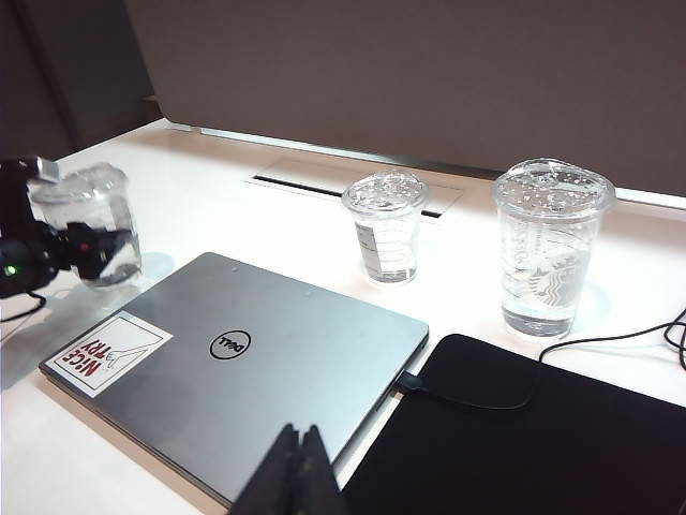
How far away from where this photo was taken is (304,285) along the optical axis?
0.544m

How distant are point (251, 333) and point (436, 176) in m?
0.435

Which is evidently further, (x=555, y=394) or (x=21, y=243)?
(x=21, y=243)

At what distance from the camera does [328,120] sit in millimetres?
870

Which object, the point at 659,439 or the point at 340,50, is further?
the point at 340,50

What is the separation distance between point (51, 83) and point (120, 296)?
93.63 inches

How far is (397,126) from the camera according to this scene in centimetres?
79.4

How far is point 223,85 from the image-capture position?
96.8cm

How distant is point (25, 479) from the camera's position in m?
0.396

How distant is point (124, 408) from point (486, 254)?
41.9 cm

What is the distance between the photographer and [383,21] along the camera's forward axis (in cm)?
70.1

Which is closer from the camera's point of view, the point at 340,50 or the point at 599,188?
the point at 599,188

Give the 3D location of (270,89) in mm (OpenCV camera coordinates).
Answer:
(-145, -307, 904)

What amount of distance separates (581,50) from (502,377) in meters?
0.408

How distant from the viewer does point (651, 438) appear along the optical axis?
0.362 metres

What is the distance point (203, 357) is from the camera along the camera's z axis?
46.8 centimetres

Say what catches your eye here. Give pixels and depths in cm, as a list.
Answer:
- coffee cup (91, 220): 52.0 cm
- laptop (248, 359): 45.8 cm

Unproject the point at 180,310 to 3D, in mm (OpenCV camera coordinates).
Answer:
(-184, 60, 534)
